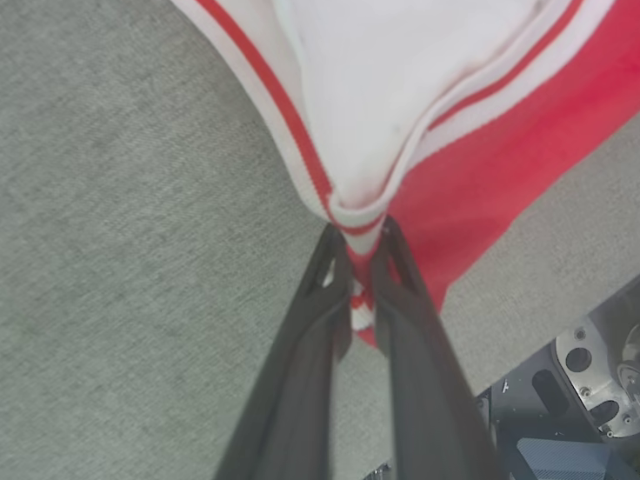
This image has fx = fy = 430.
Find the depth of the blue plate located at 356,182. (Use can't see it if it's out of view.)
can't see it
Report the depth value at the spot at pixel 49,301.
155 millimetres
